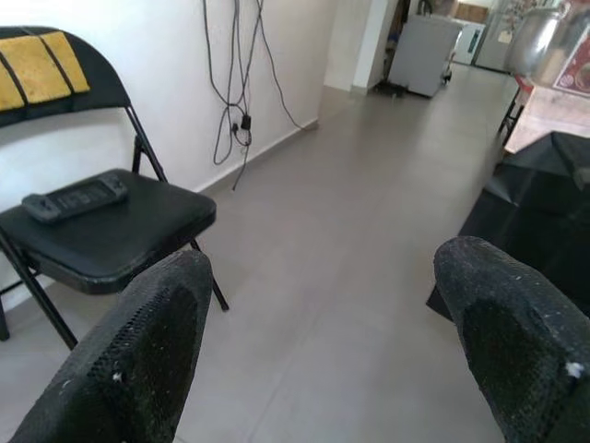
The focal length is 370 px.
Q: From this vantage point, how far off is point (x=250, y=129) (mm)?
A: roughly 1713 mm
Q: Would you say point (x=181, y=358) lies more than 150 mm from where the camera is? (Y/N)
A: N
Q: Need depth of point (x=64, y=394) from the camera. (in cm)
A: roughly 5.6 cm
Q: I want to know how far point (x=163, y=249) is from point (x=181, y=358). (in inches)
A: roughly 28.8 in
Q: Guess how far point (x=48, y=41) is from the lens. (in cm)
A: roughly 73.6 cm
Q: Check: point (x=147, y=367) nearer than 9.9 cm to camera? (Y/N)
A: Y
